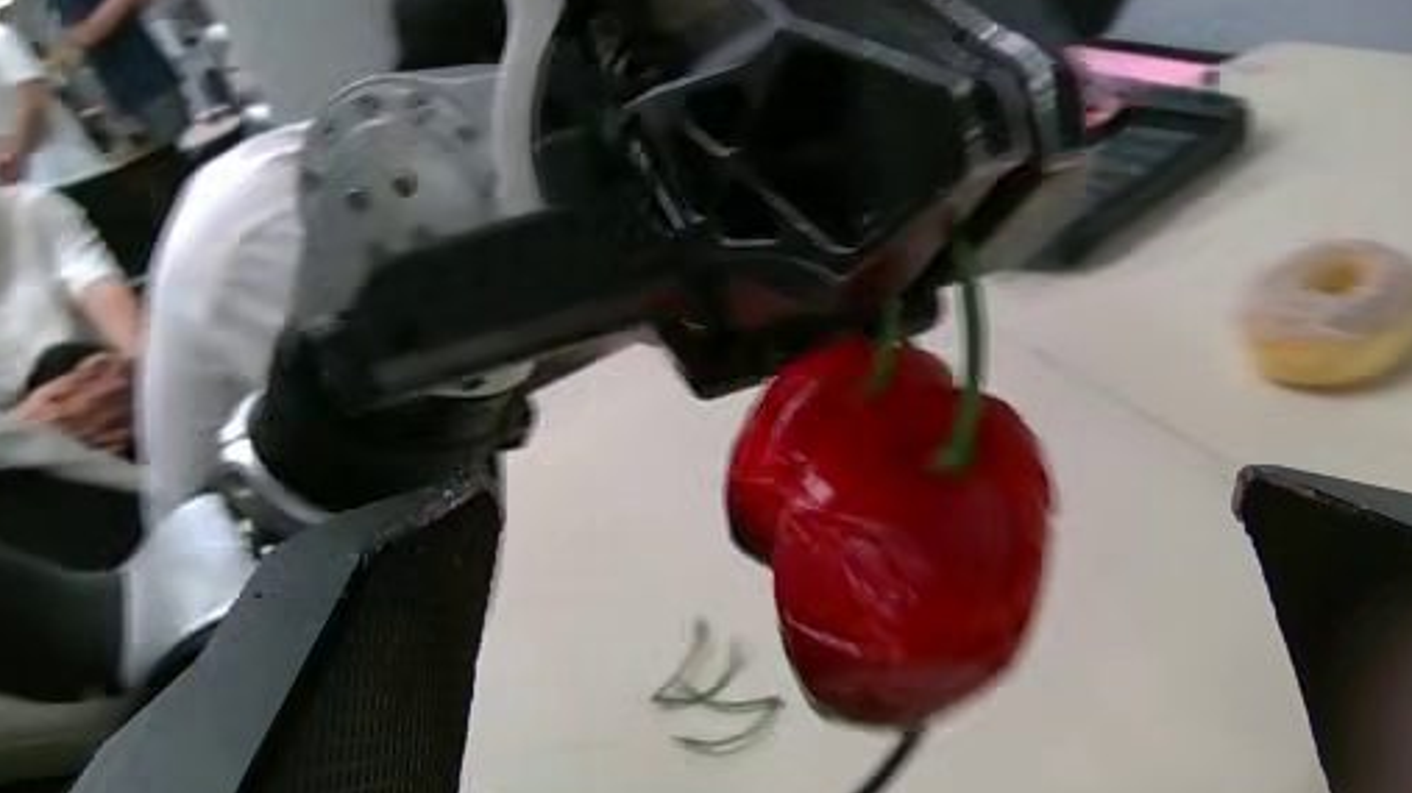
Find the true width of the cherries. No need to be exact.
Approx. 3 centimetres.

